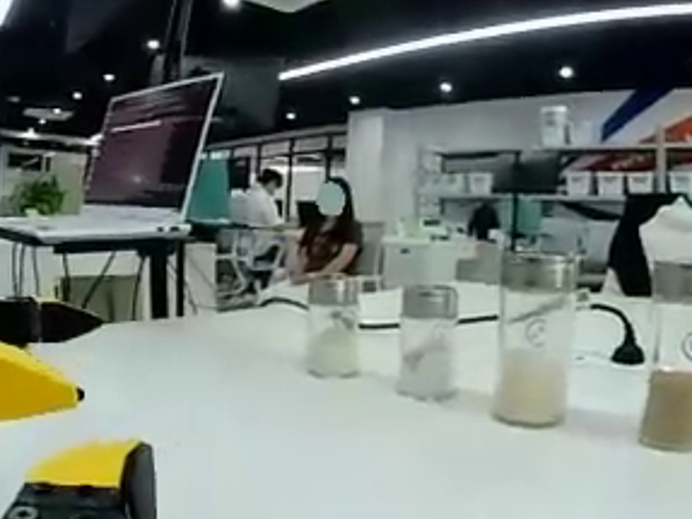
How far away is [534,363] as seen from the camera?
28.9 cm

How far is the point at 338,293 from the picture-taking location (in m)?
0.41

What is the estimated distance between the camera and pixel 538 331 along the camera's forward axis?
288mm

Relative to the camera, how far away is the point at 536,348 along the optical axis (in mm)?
288

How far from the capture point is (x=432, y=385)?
1.174 ft

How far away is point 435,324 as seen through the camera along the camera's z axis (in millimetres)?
360

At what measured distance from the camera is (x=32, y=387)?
164 millimetres
